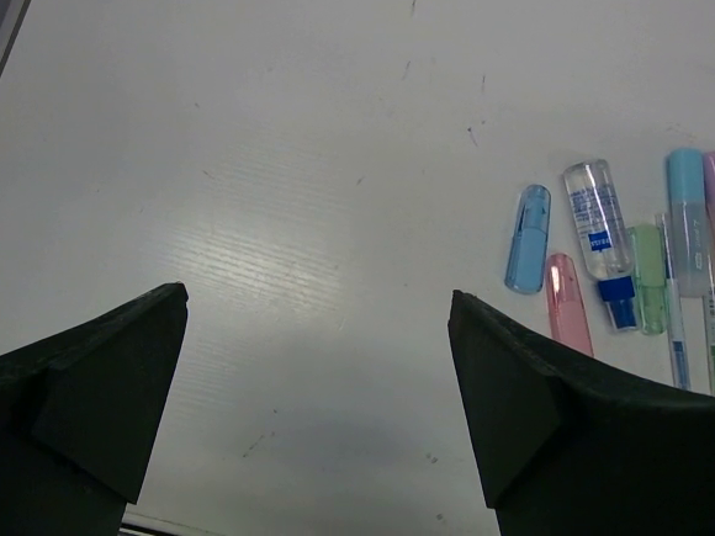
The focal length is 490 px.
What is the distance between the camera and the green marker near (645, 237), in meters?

I'd say 0.371 meters.

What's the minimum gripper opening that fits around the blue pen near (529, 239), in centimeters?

Somewhere near 2.5 centimeters.

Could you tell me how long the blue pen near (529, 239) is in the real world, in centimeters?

8.4 centimeters, roughly.

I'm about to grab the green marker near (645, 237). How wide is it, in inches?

That'd be about 1.0 inches.

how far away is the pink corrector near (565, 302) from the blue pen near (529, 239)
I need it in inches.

~2.1 inches

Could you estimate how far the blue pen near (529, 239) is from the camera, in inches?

Roughly 14.3 inches from the viewpoint.

